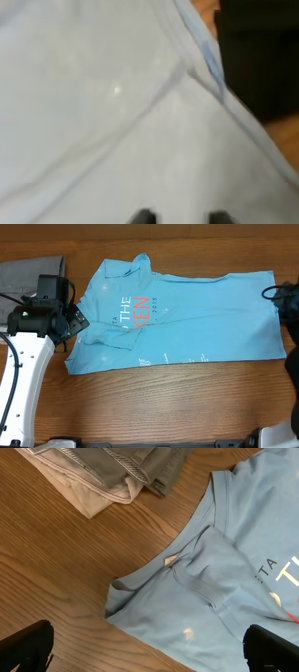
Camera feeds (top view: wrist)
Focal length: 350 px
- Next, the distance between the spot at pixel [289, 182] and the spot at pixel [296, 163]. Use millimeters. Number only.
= 13
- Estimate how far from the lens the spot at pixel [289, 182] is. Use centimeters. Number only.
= 23.4
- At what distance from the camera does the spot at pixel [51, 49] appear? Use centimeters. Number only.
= 27.2
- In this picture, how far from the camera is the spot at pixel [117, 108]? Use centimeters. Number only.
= 26.1
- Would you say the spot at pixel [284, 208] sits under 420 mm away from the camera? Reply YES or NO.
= YES
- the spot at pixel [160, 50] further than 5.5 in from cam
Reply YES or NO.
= YES
